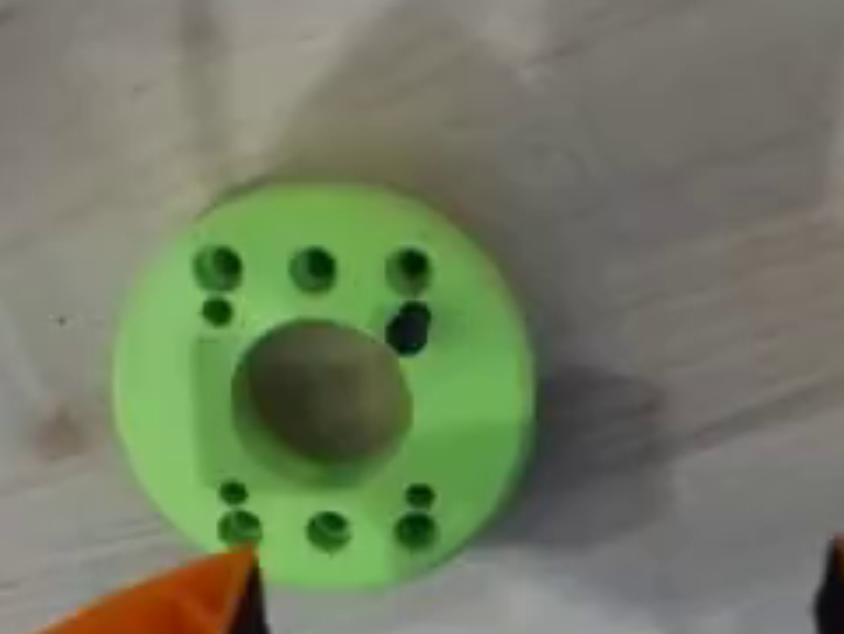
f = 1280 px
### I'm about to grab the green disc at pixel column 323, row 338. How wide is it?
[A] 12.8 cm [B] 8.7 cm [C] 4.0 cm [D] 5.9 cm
B

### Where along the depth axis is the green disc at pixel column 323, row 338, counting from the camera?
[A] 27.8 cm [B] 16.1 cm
A

